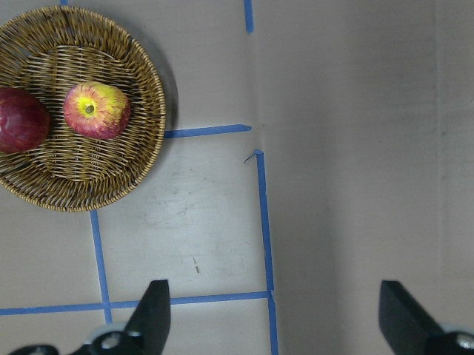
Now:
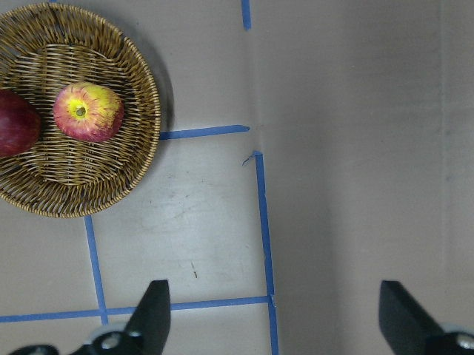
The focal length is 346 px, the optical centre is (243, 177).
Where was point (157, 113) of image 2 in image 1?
[162, 112]
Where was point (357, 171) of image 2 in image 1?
[355, 170]
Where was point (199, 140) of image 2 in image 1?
[202, 138]
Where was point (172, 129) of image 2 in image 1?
[176, 128]
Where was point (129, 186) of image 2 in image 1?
[135, 181]
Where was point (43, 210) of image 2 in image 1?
[51, 204]
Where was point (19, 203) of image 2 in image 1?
[28, 197]
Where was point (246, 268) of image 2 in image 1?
[246, 263]
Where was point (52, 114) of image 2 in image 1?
[61, 112]
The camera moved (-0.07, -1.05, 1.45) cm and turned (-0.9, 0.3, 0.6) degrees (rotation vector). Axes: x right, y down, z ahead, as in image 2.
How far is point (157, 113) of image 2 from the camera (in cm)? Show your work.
In image 1: (162, 112)
Lens distortion: small
Without the rotation = (162, 112) rotated by (0.9, -0.3, -0.6) degrees = (159, 107)
Shift in y = 107 − 113 = -6 px, too small to triangulate
Depth ≈ 40.1 cm
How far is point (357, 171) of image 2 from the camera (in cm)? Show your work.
In image 1: (355, 170)
Lens distortion: small
Without the rotation = (355, 170) rotated by (0.9, -0.3, -0.6) degrees = (353, 163)
Shift in y = 163 − 171 = -8 px, too small to triangulate
Depth ≈ 44.8 cm
